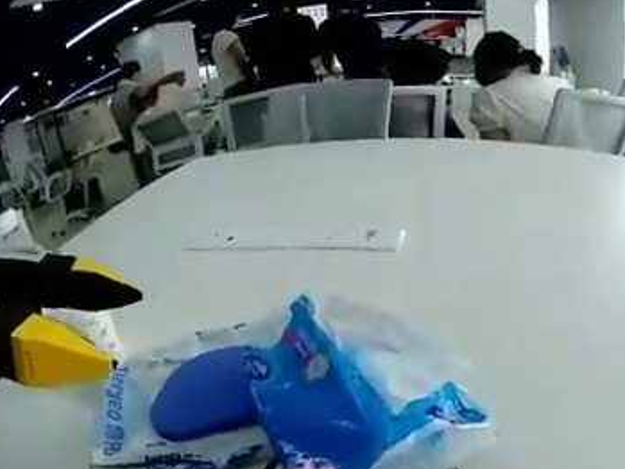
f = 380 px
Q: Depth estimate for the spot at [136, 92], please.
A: ~291.4 centimetres
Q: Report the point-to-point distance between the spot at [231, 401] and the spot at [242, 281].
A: ~19.5 centimetres
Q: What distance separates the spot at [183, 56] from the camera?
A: ~475.7 centimetres
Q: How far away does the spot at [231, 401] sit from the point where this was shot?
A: ~24.9 centimetres
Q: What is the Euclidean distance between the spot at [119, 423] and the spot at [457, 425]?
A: ~24.8 centimetres
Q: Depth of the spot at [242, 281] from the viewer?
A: ~43.2 centimetres
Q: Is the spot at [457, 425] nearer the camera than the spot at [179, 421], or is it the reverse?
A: the spot at [457, 425]
